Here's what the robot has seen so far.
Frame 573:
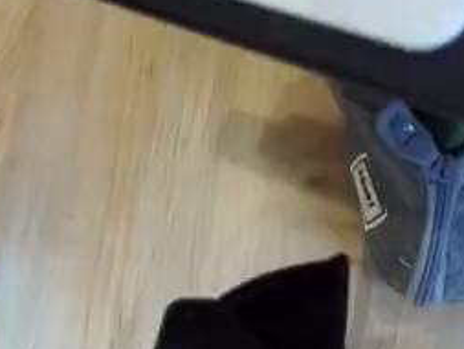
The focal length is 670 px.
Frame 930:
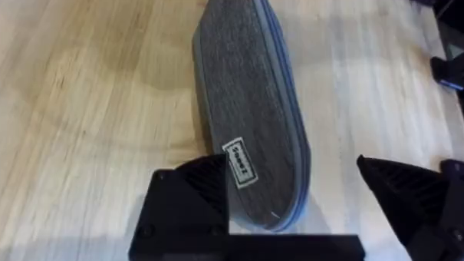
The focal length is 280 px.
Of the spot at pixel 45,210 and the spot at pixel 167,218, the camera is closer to the spot at pixel 167,218.
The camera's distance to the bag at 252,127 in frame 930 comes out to 21.7 cm.
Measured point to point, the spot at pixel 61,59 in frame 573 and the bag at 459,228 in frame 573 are 27.5 cm apart.
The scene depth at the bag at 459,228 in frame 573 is 29.7 cm.
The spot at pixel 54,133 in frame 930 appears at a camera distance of 22.6 cm.
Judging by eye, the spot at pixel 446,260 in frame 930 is 10.0 cm from the camera.
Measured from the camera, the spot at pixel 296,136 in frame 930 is 18.7 cm away.
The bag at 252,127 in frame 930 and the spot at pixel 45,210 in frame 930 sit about 16.6 cm from each other.
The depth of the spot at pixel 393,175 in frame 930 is 15.1 cm.
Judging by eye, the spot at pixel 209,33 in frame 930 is 26.0 cm from the camera.
